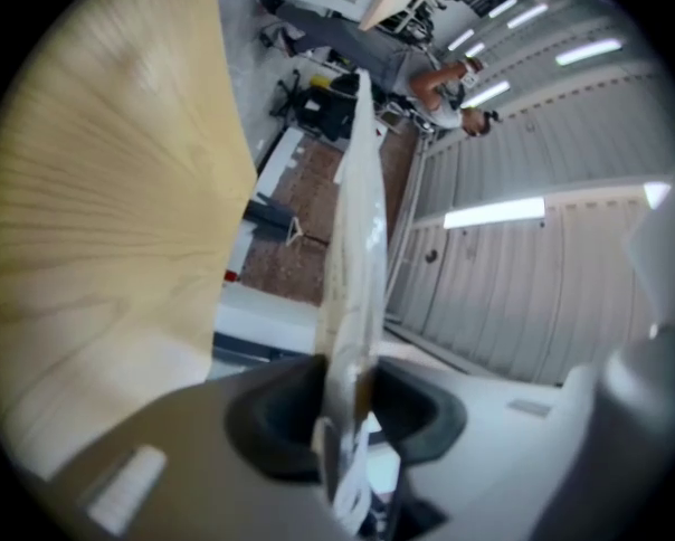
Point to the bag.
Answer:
[354,244]

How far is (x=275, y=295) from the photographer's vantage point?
2.442m

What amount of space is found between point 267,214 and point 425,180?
3.269 meters

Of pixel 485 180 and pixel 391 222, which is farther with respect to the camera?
pixel 391 222

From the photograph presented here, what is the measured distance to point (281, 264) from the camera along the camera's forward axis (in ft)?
8.045

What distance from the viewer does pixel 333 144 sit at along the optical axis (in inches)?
98.35

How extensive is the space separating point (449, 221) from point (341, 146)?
6.925ft

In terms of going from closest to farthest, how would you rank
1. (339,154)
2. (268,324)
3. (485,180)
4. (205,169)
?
1. (205,169)
2. (268,324)
3. (485,180)
4. (339,154)

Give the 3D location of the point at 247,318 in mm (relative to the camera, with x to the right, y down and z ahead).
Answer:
(-753, 394, 1284)

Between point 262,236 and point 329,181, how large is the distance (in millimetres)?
1413

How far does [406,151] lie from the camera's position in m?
3.116

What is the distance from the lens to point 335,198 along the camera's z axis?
2693 mm

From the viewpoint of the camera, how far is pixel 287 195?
2434mm

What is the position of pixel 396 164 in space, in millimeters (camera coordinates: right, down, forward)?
(1204, -2212, 3056)

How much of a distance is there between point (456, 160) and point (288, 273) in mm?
3635

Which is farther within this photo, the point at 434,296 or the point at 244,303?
the point at 434,296

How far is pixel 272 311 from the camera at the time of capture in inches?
62.65

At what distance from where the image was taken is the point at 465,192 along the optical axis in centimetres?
214.8
